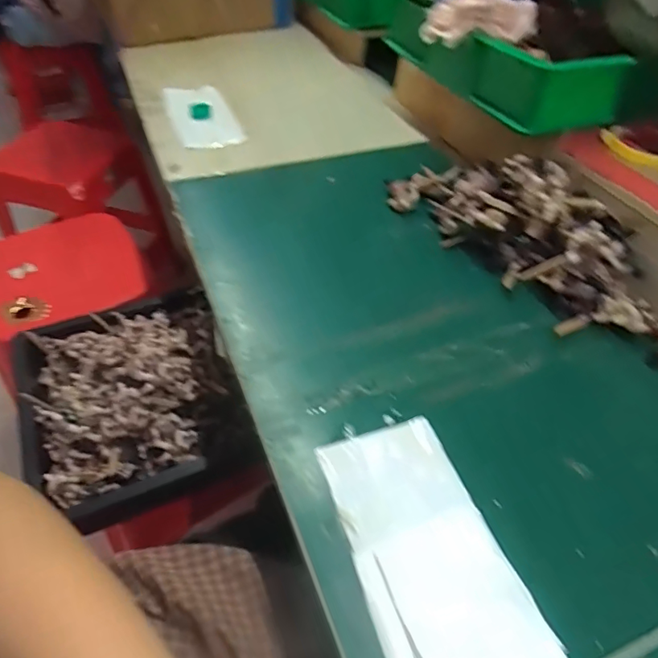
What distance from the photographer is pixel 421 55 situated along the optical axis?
687mm

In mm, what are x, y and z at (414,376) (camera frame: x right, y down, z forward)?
(77, 43, 449)

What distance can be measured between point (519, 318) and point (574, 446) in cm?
14.6

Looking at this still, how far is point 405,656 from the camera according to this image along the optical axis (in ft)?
0.98

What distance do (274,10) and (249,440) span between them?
0.97 metres

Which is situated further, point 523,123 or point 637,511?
point 523,123

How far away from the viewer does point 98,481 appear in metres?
0.57

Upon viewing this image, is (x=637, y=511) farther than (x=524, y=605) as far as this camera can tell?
Yes

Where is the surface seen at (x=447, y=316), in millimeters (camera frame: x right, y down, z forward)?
(119, -12, 502)

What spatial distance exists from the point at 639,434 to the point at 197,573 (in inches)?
15.58

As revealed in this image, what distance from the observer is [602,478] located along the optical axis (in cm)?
39.2

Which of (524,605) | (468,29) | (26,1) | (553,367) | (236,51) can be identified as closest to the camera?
(524,605)

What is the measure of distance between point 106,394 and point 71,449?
0.08 metres

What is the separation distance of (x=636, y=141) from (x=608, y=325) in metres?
0.25

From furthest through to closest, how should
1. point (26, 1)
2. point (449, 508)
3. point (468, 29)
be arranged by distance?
1. point (26, 1)
2. point (468, 29)
3. point (449, 508)

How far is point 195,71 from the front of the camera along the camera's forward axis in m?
1.04

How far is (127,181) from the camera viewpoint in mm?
1240

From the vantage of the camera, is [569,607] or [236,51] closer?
[569,607]

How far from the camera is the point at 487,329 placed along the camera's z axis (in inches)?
19.50

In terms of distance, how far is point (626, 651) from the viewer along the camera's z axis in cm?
31.2

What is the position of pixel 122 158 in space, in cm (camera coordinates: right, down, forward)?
(-50.8, -41.7, 118.1)

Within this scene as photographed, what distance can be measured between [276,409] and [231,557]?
0.15m

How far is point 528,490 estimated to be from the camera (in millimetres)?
384
